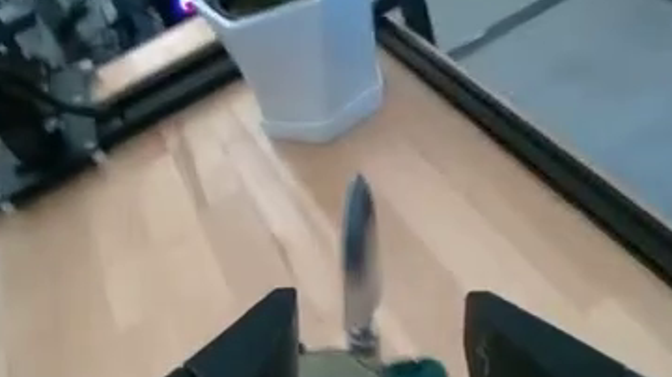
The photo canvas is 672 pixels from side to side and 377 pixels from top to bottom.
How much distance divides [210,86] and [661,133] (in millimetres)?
1298

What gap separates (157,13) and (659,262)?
7.056ft

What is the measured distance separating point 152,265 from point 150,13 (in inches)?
72.18

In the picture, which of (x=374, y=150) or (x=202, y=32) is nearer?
(x=374, y=150)

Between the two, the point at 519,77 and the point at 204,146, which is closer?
the point at 204,146

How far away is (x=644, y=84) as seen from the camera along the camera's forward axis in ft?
5.484

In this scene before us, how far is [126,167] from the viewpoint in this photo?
61.8 cm

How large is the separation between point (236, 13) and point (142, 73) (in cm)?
29.3

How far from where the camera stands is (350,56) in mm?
505

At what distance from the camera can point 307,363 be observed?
0.757ft

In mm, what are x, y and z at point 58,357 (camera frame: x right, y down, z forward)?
(-218, 133, 467)

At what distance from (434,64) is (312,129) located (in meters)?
0.129

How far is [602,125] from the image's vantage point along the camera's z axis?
5.295 ft

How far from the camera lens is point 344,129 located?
0.544m

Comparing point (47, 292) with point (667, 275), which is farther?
point (47, 292)

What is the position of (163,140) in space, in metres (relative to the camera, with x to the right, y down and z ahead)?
(-0.180, -0.049, 0.630)

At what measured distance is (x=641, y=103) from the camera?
64.06 inches

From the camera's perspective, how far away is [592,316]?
0.362m

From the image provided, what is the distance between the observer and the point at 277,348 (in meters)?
0.079

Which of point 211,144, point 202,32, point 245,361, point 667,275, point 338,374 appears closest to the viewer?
point 245,361

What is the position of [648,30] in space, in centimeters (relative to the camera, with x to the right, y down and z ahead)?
(92.9, -46.8, 181.8)

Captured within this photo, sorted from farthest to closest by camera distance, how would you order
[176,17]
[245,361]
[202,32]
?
[176,17], [202,32], [245,361]

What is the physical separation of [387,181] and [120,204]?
0.866 ft
